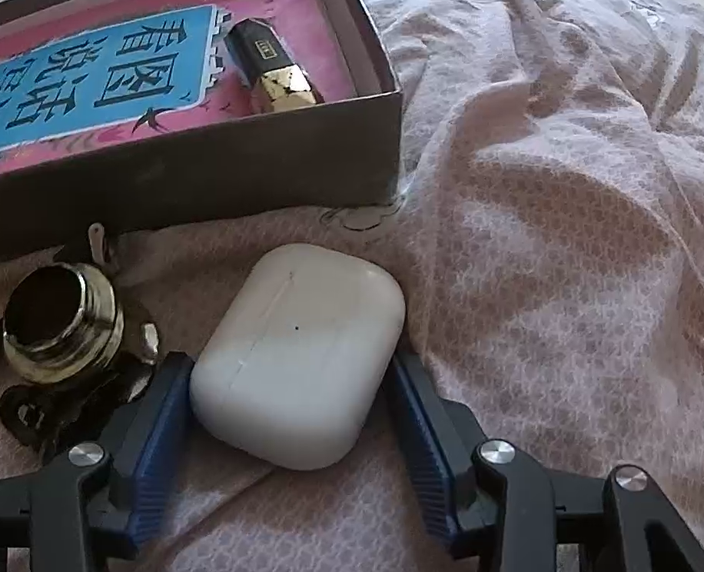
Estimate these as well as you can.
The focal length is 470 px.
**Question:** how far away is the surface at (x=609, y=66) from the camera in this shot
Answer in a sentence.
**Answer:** Judging by eye, the surface at (x=609, y=66) is 194 mm from the camera.

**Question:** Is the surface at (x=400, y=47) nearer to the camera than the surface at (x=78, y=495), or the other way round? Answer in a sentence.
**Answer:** Of the surface at (x=78, y=495) and the surface at (x=400, y=47), the lower depth value goes to the surface at (x=78, y=495).

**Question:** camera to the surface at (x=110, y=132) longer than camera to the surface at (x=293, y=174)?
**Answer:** Yes

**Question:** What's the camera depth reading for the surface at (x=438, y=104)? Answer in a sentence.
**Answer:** The distance from the camera to the surface at (x=438, y=104) is 171 mm.

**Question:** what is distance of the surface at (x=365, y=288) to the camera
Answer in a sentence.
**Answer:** The camera is separated from the surface at (x=365, y=288) by 117 mm.

